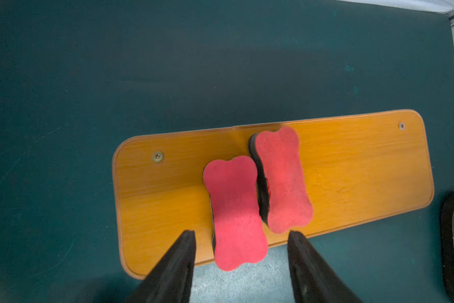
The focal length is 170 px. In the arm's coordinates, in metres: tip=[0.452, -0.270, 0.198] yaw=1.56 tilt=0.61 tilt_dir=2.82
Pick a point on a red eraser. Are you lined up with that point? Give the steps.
Red eraser: at (240, 245)
Going straight down, the gripper lands at: (235, 226)
Error right in the image ≈ 0.003 m
Error up in the image ≈ -0.011 m
Image right, in the arm's axes = (cos(yaw), sin(yaw)) = (cos(1.56), sin(1.56)) = (0.011, 1.000)
Image up, in the arm's axes = (-sin(yaw), cos(yaw)) = (-1.000, 0.011)
Move = error right × image right + error up × image up = 0.003 × (0.011, 1.000) + (-0.011) × (-1.000, 0.011) = (0.011, 0.003) m
New position = tip + move = (0.452, -0.270) + (0.011, 0.003) = (0.463, -0.267) m
Distance to move = √(0.011² + 0.003²) = 0.011 m
Lined up (within 0.02 m)? 0.011 < 0.02, so yes
